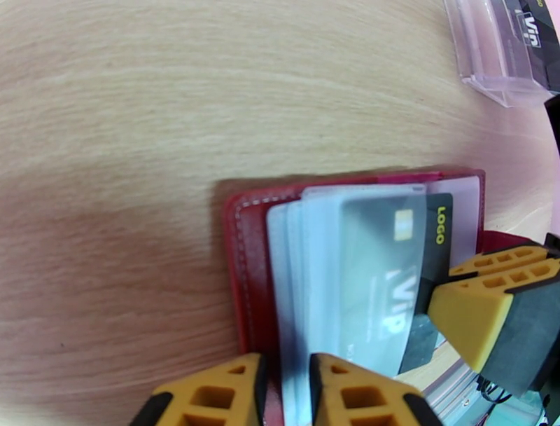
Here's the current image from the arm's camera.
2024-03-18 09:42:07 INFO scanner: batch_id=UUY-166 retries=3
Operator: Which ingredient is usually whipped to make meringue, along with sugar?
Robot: Egg whites
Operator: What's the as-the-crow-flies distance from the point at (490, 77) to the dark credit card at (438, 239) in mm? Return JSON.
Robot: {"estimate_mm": 120}
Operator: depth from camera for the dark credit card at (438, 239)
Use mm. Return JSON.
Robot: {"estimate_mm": 109}
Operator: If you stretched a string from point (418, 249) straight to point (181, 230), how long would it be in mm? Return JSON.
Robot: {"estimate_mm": 87}
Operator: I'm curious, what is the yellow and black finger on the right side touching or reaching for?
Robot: The cards in the red holder
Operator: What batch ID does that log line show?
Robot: The batch ID in the log line is UUY-166.
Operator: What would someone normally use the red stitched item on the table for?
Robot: Keeping cards together
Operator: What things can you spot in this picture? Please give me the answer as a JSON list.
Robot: ["red card holder", "plastic cards", "clear card sleeves", "clear plastic box", "wooden table", "yellow and black gripper fingers"]
